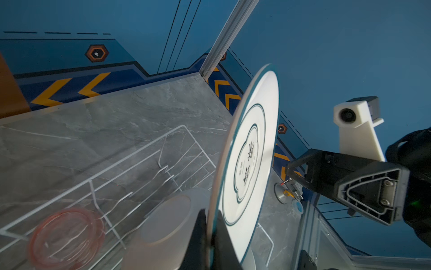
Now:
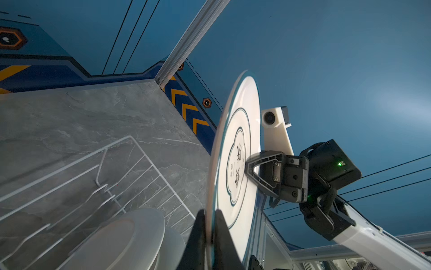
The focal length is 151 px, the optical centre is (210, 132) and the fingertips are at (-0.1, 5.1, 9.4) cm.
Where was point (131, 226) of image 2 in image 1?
[188, 201]
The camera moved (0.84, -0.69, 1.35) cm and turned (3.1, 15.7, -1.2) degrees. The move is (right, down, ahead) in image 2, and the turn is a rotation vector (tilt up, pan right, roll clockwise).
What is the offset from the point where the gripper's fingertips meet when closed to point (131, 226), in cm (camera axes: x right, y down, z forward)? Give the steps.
Match in image 1: (188, 201)
Lens distortion: small, but non-square pixels can throw off triangulation
Estimated depth ≈ 24.2 cm
Right of the camera ≈ -12.6 cm
Down from the camera ≈ 14.0 cm
Offset = (right, down, depth) − fingertips = (-12.6, 14.0, 24.2) − (-0.1, 5.1, 9.4) = (-12.5, 8.9, 14.8) cm
Between the fingers? no
